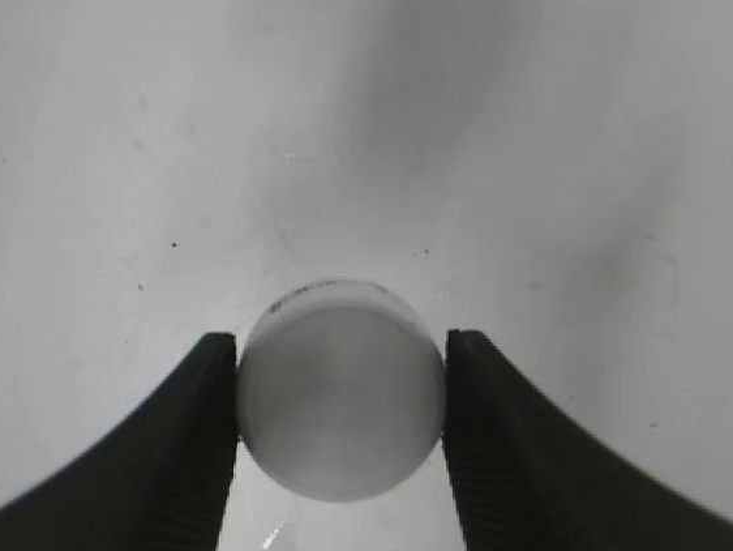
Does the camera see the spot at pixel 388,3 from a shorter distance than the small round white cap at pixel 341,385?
no
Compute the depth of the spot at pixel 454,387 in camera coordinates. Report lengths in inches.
4.3 inches
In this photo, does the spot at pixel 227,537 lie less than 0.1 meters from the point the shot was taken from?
no
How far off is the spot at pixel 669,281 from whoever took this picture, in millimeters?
196 millimeters
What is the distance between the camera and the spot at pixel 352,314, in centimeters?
11.7 centimeters
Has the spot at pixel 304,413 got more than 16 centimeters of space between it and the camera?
no
